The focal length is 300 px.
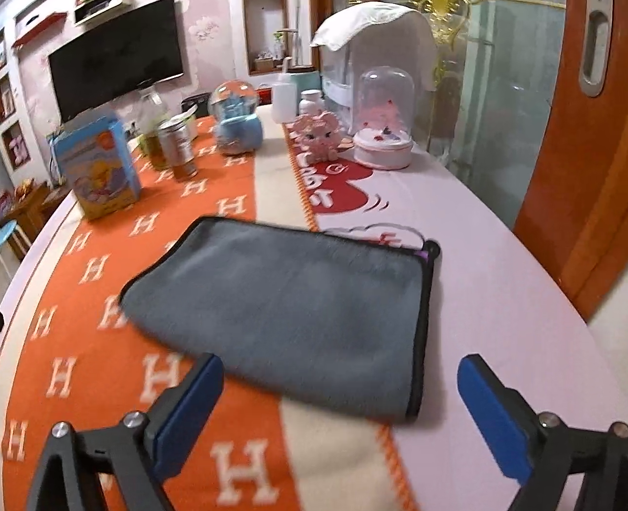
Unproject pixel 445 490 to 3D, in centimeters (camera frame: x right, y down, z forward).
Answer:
(8.9, 16.4, 14.5)

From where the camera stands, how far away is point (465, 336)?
0.242 metres

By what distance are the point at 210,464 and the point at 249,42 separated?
2.197 metres

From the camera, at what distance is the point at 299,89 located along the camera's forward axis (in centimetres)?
68.6

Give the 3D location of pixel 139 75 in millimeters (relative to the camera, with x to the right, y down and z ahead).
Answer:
(-1259, -1275, 1569)

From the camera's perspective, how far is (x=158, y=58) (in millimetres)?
1534

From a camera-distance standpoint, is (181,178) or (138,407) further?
(181,178)

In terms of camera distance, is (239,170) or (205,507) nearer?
(205,507)

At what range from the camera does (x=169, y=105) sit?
1.826 meters

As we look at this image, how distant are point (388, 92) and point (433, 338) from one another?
0.387 metres

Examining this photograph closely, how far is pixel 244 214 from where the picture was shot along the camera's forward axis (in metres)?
0.409

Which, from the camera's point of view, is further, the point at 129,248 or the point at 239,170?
the point at 239,170

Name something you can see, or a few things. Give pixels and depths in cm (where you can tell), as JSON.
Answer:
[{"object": "grey towel", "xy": [300, 312], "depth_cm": 26.3}, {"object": "domed ornament", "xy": [383, 130], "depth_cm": 47.8}, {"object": "orange door", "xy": [608, 106]}, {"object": "pink toy", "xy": [320, 130], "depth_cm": 48.5}, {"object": "orange H-patterned runner", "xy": [95, 375], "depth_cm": 22.9}]

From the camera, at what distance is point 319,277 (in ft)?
0.969

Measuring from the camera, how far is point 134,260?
1.174 ft

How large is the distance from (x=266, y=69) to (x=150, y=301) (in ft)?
6.571

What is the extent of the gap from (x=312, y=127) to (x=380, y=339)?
0.383 m

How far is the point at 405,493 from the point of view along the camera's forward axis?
0.490 feet
